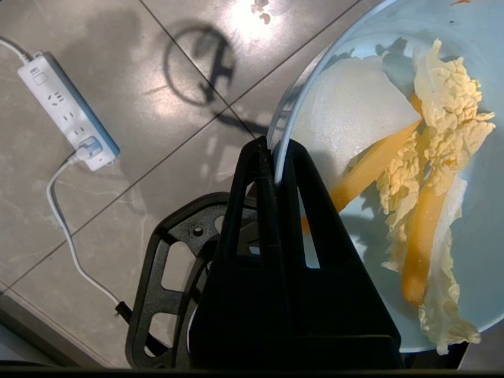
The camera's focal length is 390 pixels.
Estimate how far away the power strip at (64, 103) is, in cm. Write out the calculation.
Physical span: about 21.6 cm
Endpoints: (32, 60), (109, 163)
Apparent span = sqrt((109 - 32)^2 + (163 - 60)^2) = 129 px
Distance from the camera = focal length * physical span / apparent span = 390 * 21.6 / 129 = 65.3 cm
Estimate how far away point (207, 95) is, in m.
0.721
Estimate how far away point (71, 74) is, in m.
0.687
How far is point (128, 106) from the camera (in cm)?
71.6
